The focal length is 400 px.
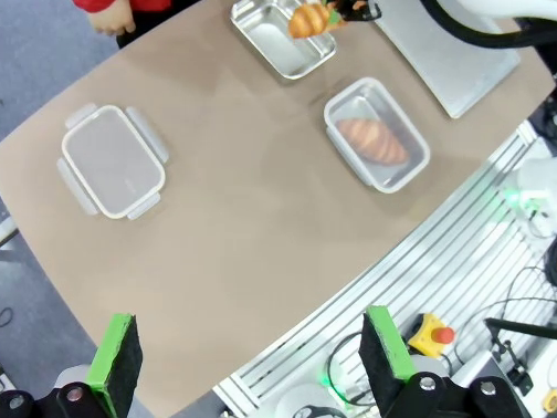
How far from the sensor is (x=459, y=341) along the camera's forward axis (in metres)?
0.88

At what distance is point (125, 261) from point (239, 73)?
393 millimetres

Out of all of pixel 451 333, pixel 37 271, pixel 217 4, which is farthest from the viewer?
pixel 37 271

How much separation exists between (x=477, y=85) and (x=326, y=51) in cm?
36.0

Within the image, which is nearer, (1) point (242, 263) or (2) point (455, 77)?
(1) point (242, 263)

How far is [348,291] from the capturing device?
845mm

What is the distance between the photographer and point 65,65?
1.52m

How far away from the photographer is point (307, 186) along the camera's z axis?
0.71m

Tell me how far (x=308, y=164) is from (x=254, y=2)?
0.33m

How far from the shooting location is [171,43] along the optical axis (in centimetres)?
69.2

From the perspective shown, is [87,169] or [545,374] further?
[545,374]

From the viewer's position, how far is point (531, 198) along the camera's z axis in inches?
34.95

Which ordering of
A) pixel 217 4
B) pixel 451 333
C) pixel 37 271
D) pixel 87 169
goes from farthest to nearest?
1. pixel 37 271
2. pixel 451 333
3. pixel 217 4
4. pixel 87 169

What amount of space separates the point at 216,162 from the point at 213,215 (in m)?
0.09

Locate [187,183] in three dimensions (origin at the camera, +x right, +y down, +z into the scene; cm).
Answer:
(-15.6, -4.5, 67.3)

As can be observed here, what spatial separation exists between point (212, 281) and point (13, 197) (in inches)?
15.80

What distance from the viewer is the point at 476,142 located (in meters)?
0.77

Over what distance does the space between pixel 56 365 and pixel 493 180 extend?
1690 millimetres

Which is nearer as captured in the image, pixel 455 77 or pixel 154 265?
pixel 154 265

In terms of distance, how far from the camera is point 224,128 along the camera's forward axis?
2.270ft

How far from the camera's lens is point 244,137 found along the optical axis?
2.284ft

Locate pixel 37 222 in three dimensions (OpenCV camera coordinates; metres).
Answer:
(-0.430, 0.025, 0.625)

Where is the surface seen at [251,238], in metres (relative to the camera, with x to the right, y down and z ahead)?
(-0.046, 0.050, 0.682)
